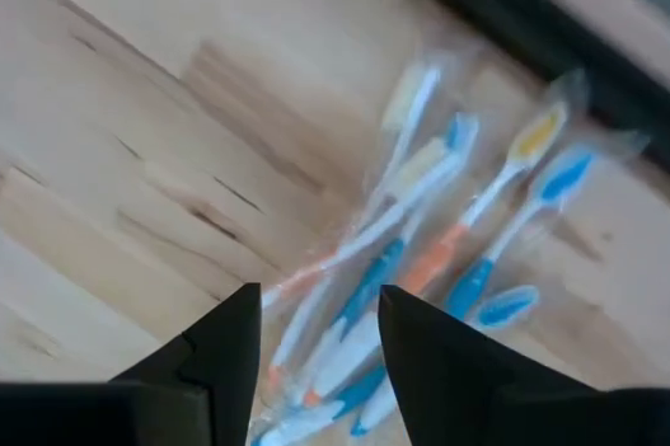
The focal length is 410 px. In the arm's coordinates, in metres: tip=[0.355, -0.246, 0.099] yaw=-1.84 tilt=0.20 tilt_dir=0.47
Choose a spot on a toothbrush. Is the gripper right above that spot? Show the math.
Toothbrush: pixel (556, 184)
Spot straight below the gripper: (331, 223)
Gap right in the image: about 0.100 m
Gap up in the image: about 0.024 m
Image right, in the arm's axes = (cos(yaw), sin(yaw)) = (cos(-1.84), sin(-1.84)) = (-0.266, -0.964)
Image up, in the arm's axes = (-sin(yaw), cos(yaw)) = (0.964, -0.266)
Move = gap right * image right + gap up * image up = 0.100 * (-0.266, -0.964) + 0.024 * (0.964, -0.266) = (-0.003, -0.103) m
New position = tip + move = (0.355, -0.246) + (-0.003, -0.103) = (0.352, -0.349) m
Distance to move = sqrt((-0.003)^2 + (-0.103)^2) = 0.103 m
Lined up (within 0.02 m)? 0.103 >= 0.02, so no
